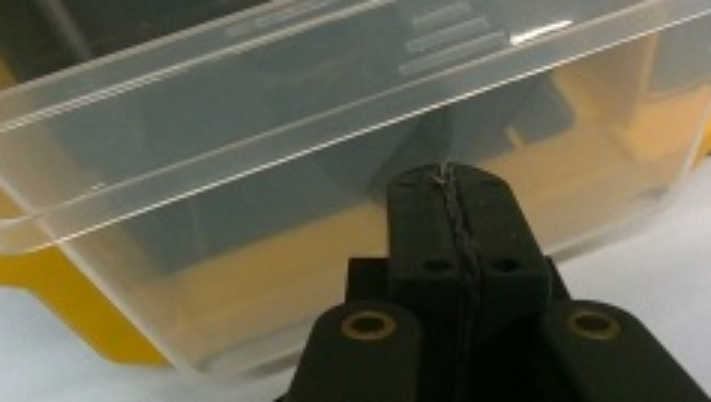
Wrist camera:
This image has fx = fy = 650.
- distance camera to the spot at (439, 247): 0.084 metres
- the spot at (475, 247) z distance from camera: 0.083 metres
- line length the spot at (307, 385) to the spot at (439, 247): 0.028 metres
